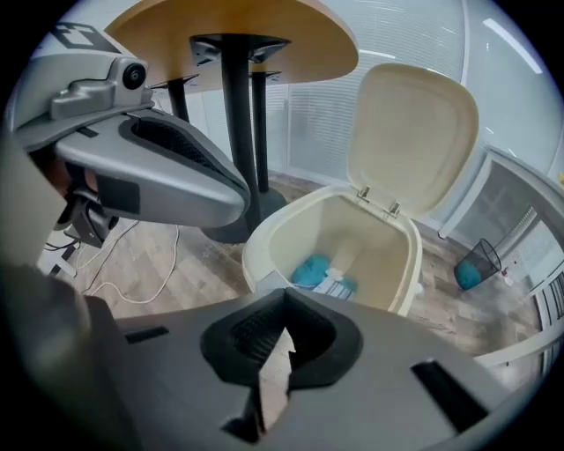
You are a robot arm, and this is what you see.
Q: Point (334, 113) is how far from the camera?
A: About 68.1 cm.
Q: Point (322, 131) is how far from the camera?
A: About 79.8 cm.
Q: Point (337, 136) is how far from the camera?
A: About 76.9 cm.
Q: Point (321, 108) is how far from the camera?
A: About 70.0 cm.
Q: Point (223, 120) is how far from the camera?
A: About 112.3 cm.
